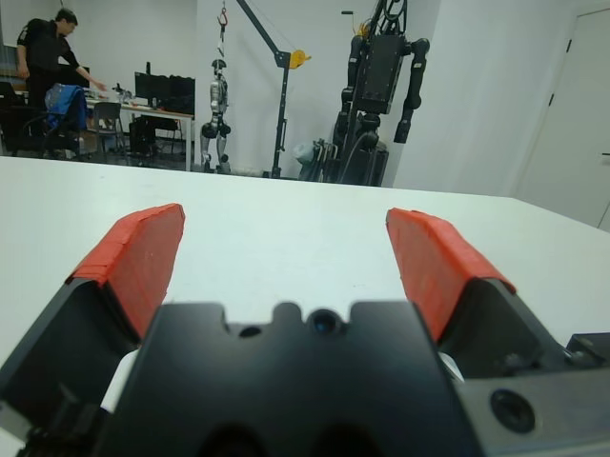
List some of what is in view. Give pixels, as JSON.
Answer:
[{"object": "person", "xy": [42, 49]}]

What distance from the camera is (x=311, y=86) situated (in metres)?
2.309

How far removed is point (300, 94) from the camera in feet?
7.638

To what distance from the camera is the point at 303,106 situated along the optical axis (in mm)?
2359
